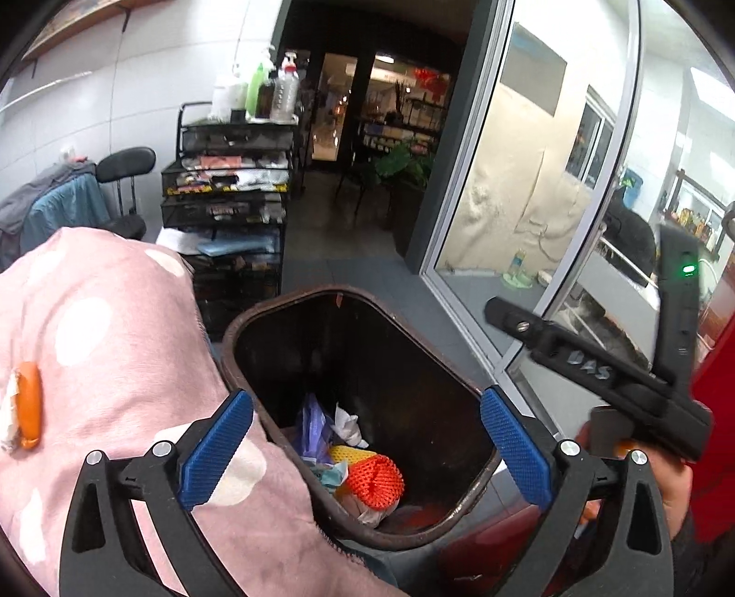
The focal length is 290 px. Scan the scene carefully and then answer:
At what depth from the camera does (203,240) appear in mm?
687

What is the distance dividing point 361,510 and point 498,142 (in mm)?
1693

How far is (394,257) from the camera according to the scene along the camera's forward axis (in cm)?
197.8

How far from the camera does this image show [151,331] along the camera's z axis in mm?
192

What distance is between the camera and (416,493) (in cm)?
36.2

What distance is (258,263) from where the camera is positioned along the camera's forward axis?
0.73 m

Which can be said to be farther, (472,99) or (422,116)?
(422,116)

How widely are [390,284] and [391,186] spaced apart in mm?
881

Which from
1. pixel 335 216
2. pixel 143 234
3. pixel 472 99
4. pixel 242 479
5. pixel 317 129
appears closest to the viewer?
pixel 242 479

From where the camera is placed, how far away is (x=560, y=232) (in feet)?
6.30

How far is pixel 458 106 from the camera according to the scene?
1204 millimetres

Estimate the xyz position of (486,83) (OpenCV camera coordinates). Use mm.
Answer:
(607, -1106, 1055)

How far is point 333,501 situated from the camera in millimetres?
172

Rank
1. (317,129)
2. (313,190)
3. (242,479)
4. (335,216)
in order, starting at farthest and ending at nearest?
(317,129) > (313,190) > (335,216) > (242,479)

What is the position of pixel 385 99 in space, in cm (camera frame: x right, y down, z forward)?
(26.4, -296.1, 348.3)

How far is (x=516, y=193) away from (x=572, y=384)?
4.043ft

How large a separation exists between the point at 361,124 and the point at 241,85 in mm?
3496

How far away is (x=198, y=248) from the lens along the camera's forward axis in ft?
2.13

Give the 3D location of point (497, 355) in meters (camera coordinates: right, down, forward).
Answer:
(0.604, 0.259, 1.213)

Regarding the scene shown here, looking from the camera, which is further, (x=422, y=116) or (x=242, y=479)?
(x=422, y=116)

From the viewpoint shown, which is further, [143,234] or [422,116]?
[422,116]

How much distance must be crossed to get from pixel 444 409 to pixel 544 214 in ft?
6.63

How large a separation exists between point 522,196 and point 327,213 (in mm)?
1656
